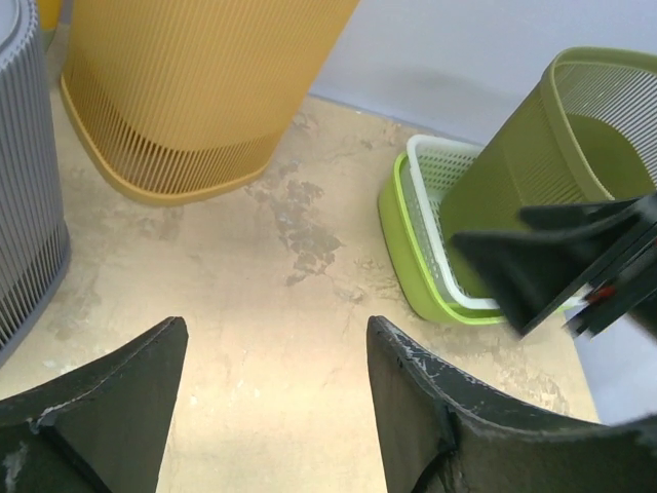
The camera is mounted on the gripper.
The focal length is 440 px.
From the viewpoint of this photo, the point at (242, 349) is 50 cm away.
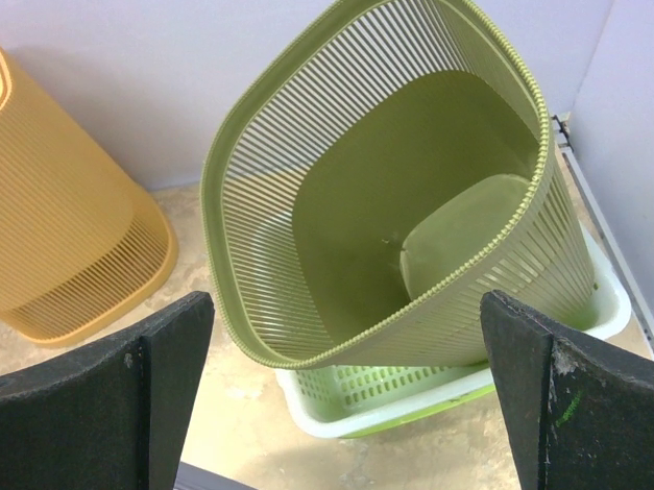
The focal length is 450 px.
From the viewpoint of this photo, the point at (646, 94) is 52 cm away.
